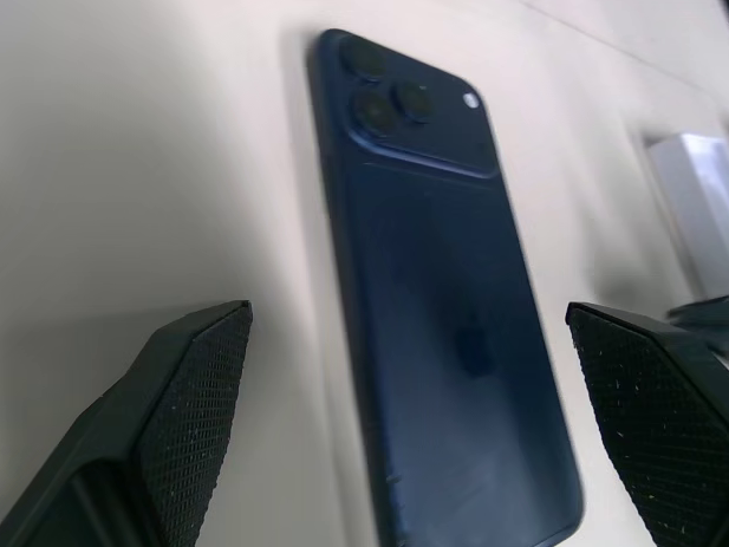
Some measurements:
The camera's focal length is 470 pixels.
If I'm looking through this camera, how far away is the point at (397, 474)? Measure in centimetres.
11.2 centimetres
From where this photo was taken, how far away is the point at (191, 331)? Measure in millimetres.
73 millimetres
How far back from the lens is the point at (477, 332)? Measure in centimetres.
14.4 centimetres
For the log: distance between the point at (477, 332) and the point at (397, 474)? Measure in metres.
0.052 metres
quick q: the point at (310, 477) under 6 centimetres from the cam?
no
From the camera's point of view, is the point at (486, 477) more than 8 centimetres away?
yes
